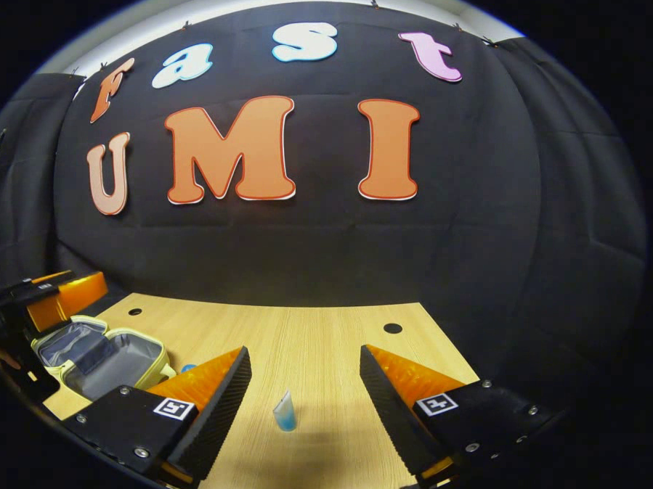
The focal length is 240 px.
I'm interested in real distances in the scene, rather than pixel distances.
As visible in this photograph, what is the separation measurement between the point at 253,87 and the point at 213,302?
2.429 feet

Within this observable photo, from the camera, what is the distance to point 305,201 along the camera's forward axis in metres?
0.564

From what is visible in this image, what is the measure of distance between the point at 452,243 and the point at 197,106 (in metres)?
0.830

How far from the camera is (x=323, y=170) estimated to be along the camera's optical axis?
0.538 meters

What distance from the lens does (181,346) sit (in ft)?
1.490

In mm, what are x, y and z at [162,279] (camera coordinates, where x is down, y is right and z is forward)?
(135, -548, 641)

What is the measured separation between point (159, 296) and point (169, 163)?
532 mm

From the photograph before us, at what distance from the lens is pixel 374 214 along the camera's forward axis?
58.4 cm

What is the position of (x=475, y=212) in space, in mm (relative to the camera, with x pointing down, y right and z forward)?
(-106, 444, 588)

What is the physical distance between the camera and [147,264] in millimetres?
614

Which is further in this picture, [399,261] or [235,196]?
[399,261]

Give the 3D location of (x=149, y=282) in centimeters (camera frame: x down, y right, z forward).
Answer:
(15.2, -61.6, 64.0)

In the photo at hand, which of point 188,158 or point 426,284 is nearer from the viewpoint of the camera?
point 188,158

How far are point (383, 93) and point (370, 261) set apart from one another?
1.697 feet

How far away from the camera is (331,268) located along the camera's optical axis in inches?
25.00

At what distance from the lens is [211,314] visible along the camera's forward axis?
2.054ft

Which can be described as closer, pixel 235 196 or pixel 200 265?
pixel 235 196

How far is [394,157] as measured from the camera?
53.3cm

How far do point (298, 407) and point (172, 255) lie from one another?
0.596m

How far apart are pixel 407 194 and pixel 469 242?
0.893 ft

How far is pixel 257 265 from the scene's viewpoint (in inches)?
24.63
